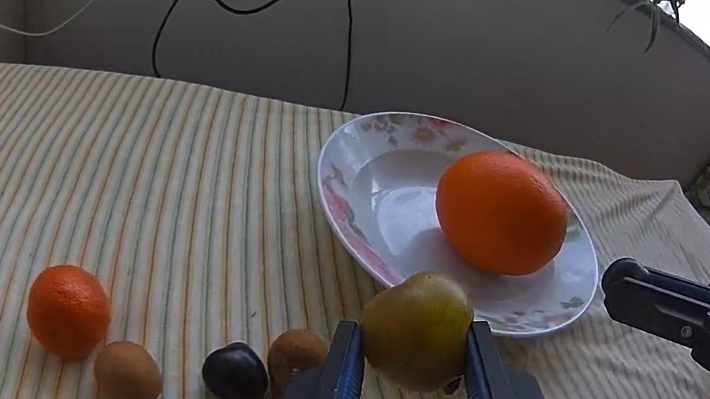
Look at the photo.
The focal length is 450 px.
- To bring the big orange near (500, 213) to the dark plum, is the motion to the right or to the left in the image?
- Left.
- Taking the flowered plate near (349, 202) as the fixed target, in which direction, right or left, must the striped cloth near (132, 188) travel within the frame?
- Right.
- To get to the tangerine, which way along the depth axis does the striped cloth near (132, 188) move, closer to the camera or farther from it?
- Closer.
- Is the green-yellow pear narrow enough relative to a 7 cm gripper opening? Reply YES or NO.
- YES.
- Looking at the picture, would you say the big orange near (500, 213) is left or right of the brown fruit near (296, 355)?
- Right.
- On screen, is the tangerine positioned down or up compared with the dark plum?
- Up.
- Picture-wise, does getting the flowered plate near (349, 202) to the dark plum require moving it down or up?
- Down.
